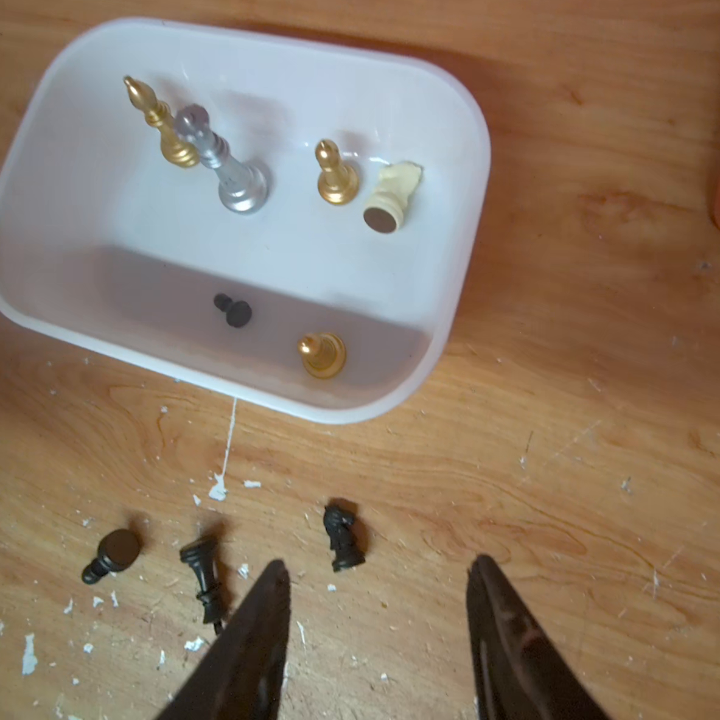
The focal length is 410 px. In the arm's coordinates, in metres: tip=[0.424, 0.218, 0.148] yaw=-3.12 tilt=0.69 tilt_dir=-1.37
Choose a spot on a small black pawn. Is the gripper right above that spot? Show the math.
Small black pawn: at (235, 311)
Spot straight below the gripper: (418, 503)
Gap right in the picture ≈ -0.106 m
Gap up in the picture ≈ 0.100 m
Picture right, in the arm's axes = (cos(yaw), sin(yaw)) = (cos(-3.12), sin(-3.12)) = (-1.000, -0.022)
Picture up, in the arm's axes = (-sin(yaw), cos(yaw)) = (0.022, -1.000)
Move = gap right × picture right + gap up × picture up = -0.106 × (-1.000, -0.022) + 0.100 × (0.022, -1.000) = (0.108, -0.098) m
Goal = tip + move = (0.424, 0.218) + (0.108, -0.098) = (0.532, 0.120) m
Length of the move = √(0.108² + (-0.098)²) = 0.146 m
Lined up (within 0.02 m)? 0.146 ≥ 0.02, so no
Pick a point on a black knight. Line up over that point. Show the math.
Black knight: at (344, 537)
Spot straight below the gripper: (418, 503)
Gap right in the picture ≈ -0.038 m
Gap up in the picture ≈ -0.015 m
Picture right, in the arm's axes = (cos(yaw), sin(yaw)) = (cos(-3.12), sin(-3.12)) = (-1.000, -0.022)
Picture up, in the arm's axes = (-sin(yaw), cos(yaw)) = (0.022, -1.000)
Move = gap right × picture right + gap up × picture up = -0.038 × (-1.000, -0.022) + (-0.015) × (0.022, -1.000) = (0.038, 0.016) m
Goal = tip + move = (0.424, 0.218) + (0.038, 0.016) = (0.462, 0.234) m
Length of the move = √(0.038² + 0.016²) = 0.041 m
Already lined up (within 0.02 m)? 0.041 ≥ 0.02, so no
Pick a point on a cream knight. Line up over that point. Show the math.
Cream knight: at (392, 196)
Spot straight below the gripper: (418, 503)
Gap right in the picture ≈ -0.013 m
Gap up in the picture ≈ 0.158 m
Picture right, in the arm's axes = (cos(yaw), sin(yaw)) = (cos(-3.12), sin(-3.12)) = (-1.000, -0.022)
Picture up, in the arm's axes = (-sin(yaw), cos(yaw)) = (0.022, -1.000)
Move = gap right × picture right + gap up × picture up = -0.013 × (-1.000, -0.022) + 0.158 × (0.022, -1.000) = (0.016, -0.158) m
Goal = tip + move = (0.424, 0.218) + (0.016, -0.158) = (0.440, 0.060) m
Length of the move = √(0.016² + (-0.158)²) = 0.159 m
Already lined up (within 0.02 m)? 0.159 ≥ 0.02, so no
